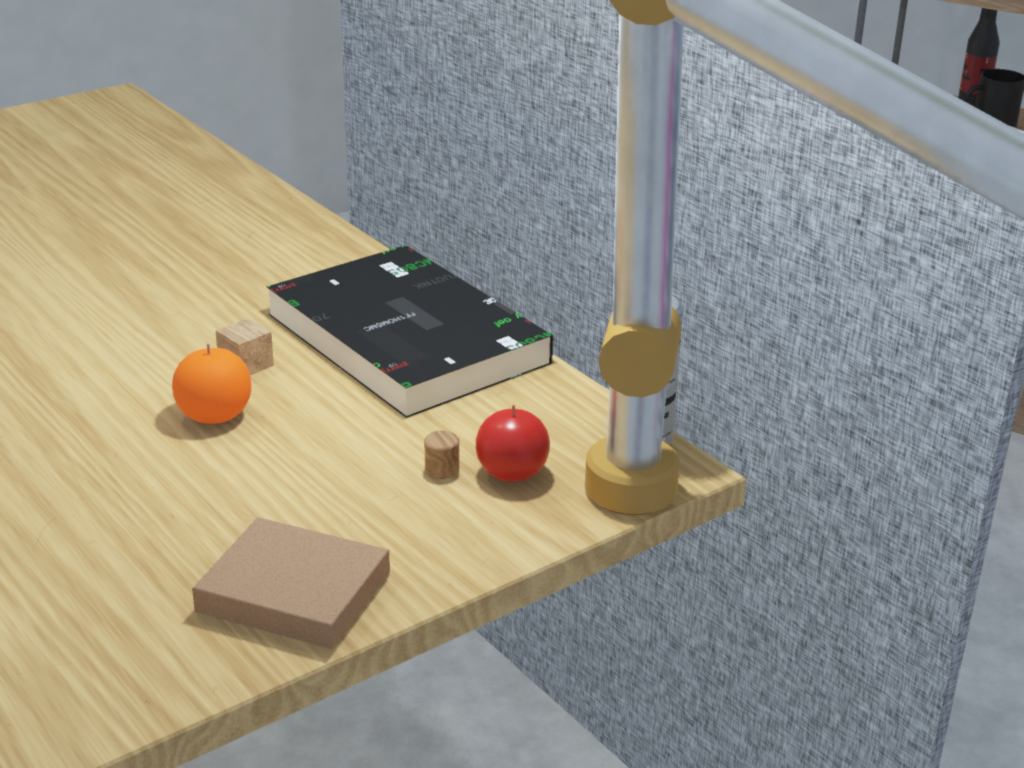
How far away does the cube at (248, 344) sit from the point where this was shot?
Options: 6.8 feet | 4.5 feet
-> 4.5 feet
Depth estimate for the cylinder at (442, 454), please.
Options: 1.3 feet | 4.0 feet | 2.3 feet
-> 4.0 feet
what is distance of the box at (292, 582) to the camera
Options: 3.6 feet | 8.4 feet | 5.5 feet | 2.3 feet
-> 3.6 feet
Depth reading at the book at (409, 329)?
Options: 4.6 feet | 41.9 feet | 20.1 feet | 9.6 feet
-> 4.6 feet
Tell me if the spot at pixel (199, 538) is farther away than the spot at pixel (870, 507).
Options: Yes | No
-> No
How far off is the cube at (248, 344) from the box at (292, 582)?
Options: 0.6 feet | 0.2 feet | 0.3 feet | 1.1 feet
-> 1.1 feet
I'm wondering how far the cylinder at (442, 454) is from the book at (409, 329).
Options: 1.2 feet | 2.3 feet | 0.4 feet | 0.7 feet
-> 0.7 feet
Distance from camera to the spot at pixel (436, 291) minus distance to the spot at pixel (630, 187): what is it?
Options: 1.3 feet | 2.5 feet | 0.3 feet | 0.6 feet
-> 1.3 feet
